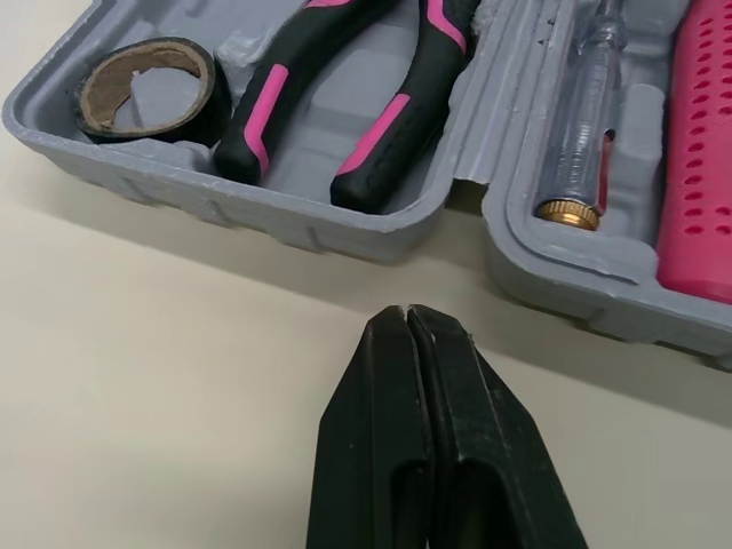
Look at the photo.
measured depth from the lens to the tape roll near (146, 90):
128 mm
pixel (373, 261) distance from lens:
110 mm
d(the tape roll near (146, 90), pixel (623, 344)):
142 mm
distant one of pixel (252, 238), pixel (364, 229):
pixel (252, 238)
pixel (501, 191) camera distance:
90 mm
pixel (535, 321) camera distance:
100 mm
